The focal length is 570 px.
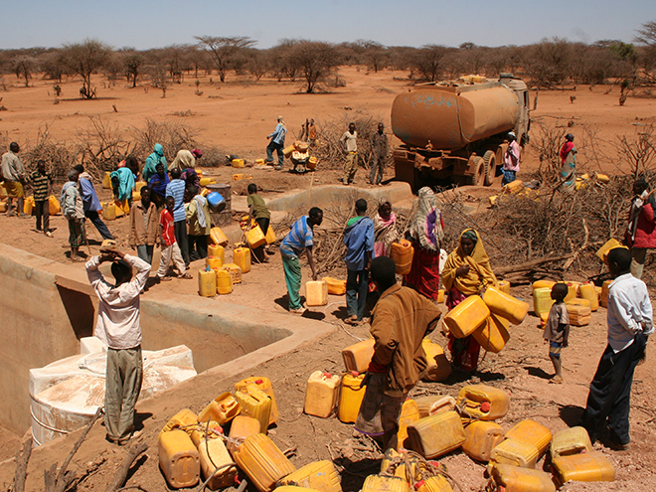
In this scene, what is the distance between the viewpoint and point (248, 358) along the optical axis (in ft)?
19.0

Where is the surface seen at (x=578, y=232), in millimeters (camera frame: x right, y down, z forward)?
(4200, -233, 9564)

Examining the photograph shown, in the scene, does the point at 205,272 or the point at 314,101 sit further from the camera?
the point at 314,101

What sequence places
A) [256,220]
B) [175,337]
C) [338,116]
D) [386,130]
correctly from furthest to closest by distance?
[338,116]
[386,130]
[256,220]
[175,337]

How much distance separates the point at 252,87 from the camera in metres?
42.2

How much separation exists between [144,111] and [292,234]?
2448 centimetres

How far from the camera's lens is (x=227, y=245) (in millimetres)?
10163

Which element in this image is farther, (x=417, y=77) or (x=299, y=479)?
(x=417, y=77)

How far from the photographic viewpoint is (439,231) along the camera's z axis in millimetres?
6187

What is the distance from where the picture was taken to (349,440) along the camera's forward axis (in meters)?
4.50

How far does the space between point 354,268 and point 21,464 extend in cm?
391

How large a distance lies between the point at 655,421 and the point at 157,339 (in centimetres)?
565

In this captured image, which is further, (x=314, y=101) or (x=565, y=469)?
(x=314, y=101)

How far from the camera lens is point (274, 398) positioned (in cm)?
502

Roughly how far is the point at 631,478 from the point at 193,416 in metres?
3.15

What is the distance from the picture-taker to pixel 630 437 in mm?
4502

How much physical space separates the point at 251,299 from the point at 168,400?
3175 millimetres

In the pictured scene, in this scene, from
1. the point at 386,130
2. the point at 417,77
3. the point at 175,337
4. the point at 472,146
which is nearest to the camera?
the point at 175,337

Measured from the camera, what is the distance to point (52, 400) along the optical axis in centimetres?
550

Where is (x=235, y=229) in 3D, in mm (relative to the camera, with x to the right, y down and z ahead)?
(-1766, -321, 10881)

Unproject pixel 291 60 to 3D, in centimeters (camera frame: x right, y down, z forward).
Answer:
(-282, -1443, 4446)

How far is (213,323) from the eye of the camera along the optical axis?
269 inches

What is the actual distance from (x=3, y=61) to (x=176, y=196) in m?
59.8
